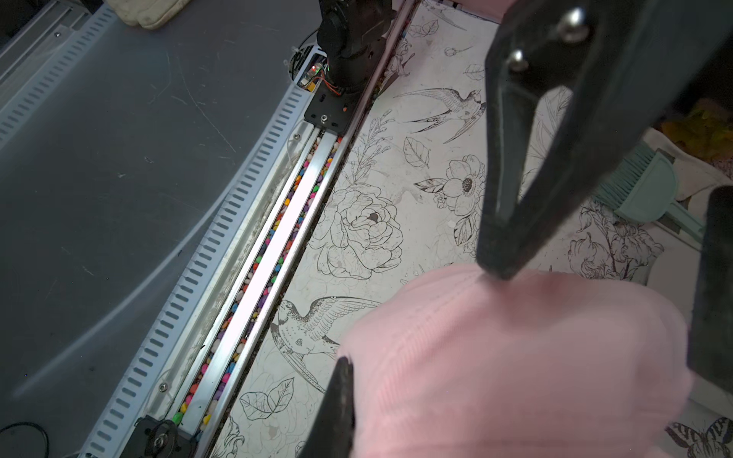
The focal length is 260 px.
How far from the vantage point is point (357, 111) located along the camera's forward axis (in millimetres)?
429

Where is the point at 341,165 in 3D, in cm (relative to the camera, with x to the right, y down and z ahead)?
(-3.0, -8.9, 41.2)

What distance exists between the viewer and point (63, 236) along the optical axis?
35.6 centimetres

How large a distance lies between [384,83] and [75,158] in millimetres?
497

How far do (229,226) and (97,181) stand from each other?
8.29 inches

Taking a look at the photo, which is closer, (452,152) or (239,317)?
(239,317)

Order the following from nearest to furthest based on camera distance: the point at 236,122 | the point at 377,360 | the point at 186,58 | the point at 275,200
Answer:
the point at 377,360 < the point at 275,200 < the point at 236,122 < the point at 186,58

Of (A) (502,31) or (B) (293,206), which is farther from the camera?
(B) (293,206)

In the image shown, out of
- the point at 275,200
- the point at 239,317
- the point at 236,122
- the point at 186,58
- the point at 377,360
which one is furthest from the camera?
the point at 186,58

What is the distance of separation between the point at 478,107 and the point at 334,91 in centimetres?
24.6

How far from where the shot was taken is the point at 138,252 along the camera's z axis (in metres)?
0.354

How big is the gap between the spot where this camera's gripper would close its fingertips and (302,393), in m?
0.274

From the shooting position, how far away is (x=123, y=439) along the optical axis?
297 millimetres

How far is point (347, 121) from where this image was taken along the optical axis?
0.413m

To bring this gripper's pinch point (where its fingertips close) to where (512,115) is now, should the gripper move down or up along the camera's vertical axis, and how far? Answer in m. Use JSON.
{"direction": "up", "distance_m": 0.086}

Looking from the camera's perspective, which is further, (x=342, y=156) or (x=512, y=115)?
(x=342, y=156)

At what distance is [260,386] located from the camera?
12.56 inches

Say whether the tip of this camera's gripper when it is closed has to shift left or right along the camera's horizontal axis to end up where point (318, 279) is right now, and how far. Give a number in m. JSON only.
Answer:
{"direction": "left", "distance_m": 0.058}

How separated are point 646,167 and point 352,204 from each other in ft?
1.500

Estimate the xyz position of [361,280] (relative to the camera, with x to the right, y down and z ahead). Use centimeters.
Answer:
(0.2, 7.2, 35.7)

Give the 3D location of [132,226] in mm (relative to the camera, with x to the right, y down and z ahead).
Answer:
(-322, 2, 364)

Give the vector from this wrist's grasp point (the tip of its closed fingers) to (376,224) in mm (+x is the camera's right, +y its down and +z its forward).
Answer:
(23, -51, 284)

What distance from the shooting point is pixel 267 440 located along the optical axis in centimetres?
30.3

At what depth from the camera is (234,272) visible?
352 millimetres

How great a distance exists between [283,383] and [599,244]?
0.481 metres

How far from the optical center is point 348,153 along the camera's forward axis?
417mm

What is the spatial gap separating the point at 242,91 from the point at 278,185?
0.573ft
